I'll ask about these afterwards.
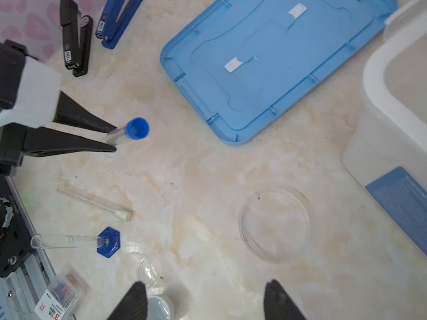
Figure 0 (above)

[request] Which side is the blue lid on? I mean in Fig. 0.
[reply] right
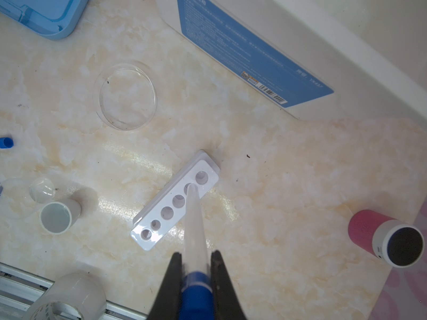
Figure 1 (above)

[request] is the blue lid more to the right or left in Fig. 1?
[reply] left
